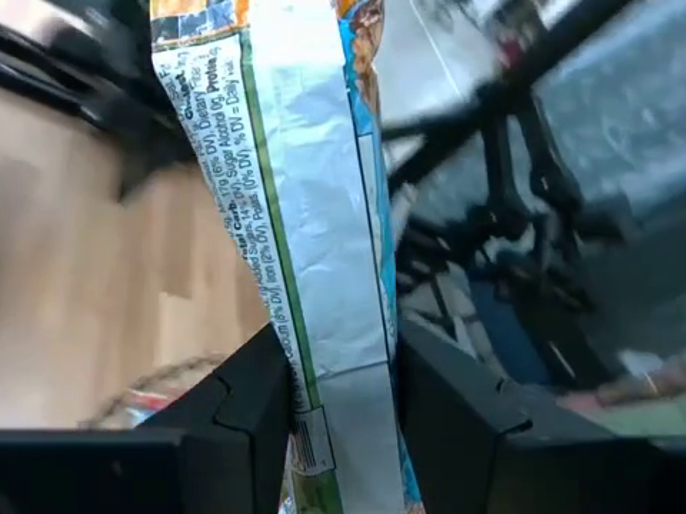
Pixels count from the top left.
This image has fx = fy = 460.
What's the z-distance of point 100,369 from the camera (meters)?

0.376

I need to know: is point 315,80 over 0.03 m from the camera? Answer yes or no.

Yes

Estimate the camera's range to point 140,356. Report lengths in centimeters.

40.5

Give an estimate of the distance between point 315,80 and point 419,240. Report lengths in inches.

31.3

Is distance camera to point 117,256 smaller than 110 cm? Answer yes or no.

Yes

